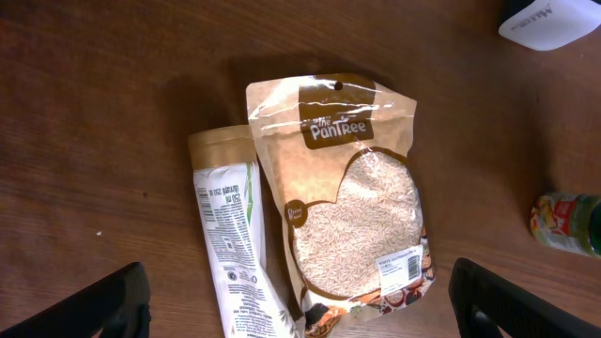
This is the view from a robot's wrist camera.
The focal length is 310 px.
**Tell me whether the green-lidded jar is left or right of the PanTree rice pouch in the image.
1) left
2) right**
2

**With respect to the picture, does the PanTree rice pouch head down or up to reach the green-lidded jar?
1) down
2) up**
1

